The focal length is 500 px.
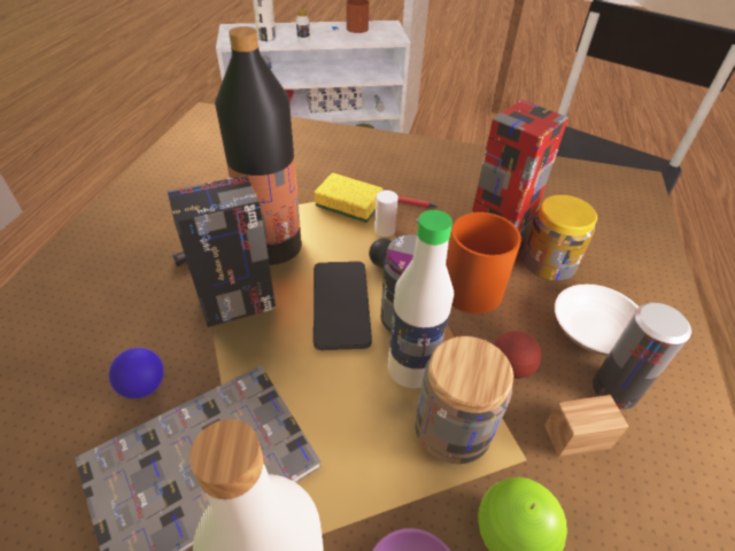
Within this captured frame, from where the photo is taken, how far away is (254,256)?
23.49 inches

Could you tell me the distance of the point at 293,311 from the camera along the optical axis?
67.1 cm

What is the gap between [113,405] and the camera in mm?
566

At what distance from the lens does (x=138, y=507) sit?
0.48m

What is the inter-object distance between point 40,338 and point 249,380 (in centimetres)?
28.2

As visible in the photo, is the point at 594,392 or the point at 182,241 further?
the point at 594,392

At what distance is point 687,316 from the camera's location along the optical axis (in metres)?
0.69

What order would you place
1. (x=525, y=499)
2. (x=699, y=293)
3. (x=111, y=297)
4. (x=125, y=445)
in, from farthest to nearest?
(x=699, y=293) > (x=111, y=297) > (x=125, y=445) > (x=525, y=499)

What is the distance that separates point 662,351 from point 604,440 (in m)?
0.11

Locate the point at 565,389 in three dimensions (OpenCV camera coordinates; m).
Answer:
(0.237, 0.137, 0.597)

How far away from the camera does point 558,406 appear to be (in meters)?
0.53

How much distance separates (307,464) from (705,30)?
1516 mm

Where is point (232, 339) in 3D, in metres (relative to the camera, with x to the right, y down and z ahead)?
(-0.172, 0.081, 0.636)

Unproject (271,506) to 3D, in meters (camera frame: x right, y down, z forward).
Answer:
(-0.050, 0.120, 0.258)

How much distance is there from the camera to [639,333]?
1.651 feet

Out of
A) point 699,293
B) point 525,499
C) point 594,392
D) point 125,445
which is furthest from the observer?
point 699,293

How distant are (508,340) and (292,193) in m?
0.34

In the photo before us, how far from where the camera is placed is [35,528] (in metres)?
0.47

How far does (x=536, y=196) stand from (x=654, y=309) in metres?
0.24

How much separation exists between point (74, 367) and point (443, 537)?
0.46 metres

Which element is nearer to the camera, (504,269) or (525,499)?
(525,499)

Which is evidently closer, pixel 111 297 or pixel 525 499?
pixel 525 499

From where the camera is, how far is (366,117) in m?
1.83
